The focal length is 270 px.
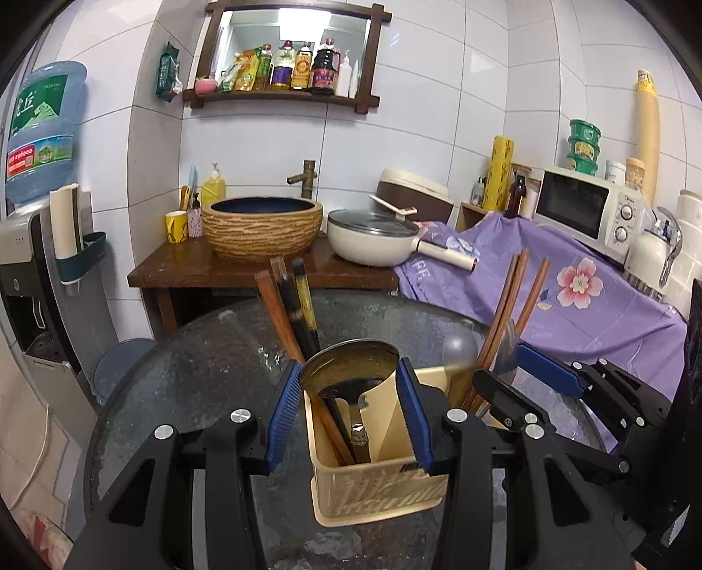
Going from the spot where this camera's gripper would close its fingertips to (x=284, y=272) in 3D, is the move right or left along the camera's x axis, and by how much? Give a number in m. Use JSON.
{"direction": "left", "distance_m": 0.035}

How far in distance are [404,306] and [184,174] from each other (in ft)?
3.21

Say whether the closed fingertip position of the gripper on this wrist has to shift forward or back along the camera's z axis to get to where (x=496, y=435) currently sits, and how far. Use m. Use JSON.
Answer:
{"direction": "back", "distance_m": 0.061}

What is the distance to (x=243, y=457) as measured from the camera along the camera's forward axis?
62mm

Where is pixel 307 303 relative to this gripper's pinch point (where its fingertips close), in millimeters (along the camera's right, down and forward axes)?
(-24, -31, 19)

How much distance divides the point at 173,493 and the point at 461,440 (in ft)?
0.27

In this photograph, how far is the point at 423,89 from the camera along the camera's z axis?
0.89m

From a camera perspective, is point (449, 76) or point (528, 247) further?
point (449, 76)

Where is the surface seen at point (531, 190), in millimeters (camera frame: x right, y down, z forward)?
(732, -429, 852)

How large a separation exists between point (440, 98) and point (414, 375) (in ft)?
4.20

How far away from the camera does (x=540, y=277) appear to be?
172 millimetres

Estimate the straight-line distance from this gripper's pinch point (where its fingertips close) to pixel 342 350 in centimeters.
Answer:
1.8

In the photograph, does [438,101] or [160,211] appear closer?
[160,211]

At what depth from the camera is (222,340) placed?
420mm

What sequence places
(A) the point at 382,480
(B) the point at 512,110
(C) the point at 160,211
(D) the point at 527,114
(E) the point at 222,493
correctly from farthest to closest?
(B) the point at 512,110, (D) the point at 527,114, (C) the point at 160,211, (A) the point at 382,480, (E) the point at 222,493

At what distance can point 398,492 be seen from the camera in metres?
0.16

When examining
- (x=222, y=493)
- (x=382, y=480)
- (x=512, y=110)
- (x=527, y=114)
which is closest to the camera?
(x=222, y=493)

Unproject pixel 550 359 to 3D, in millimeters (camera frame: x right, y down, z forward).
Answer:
(127, 41, 133)

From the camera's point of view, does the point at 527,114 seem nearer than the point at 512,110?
Yes

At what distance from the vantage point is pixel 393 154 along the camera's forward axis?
1020mm

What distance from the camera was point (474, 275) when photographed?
2.356 ft

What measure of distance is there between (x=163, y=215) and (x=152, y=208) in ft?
0.31

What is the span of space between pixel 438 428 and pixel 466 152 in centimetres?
133.6

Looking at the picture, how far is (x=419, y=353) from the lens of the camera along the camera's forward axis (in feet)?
1.51

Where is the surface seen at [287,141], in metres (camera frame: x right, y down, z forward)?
(-0.246, -0.602, 0.909)

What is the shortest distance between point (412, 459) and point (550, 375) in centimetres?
10.2

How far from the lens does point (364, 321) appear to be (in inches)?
21.13
